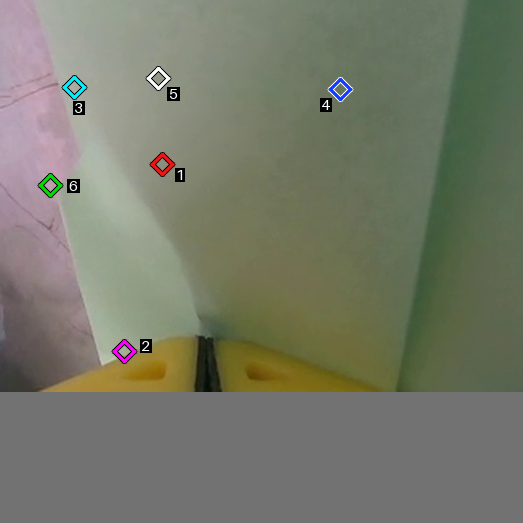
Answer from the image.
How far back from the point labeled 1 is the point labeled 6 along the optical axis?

2.3 centimeters

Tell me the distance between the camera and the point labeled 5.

7.3 centimeters

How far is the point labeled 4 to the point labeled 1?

2.9 centimeters

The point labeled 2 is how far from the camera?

11.0 centimeters

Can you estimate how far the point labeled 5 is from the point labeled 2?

5.6 centimeters

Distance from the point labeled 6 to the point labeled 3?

2.5 centimeters

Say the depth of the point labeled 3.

8.5 centimeters

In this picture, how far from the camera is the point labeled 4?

6.0 centimeters

